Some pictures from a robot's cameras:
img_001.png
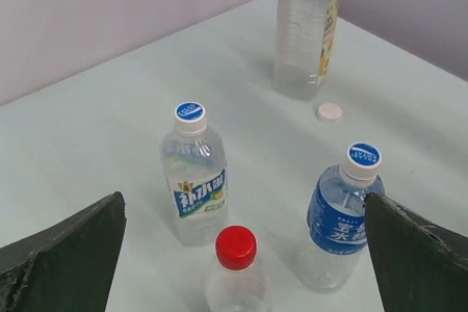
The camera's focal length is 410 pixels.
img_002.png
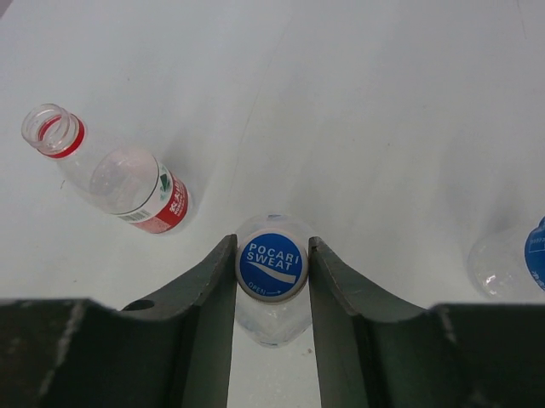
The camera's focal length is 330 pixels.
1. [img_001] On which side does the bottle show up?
Right
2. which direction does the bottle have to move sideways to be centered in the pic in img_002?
Right
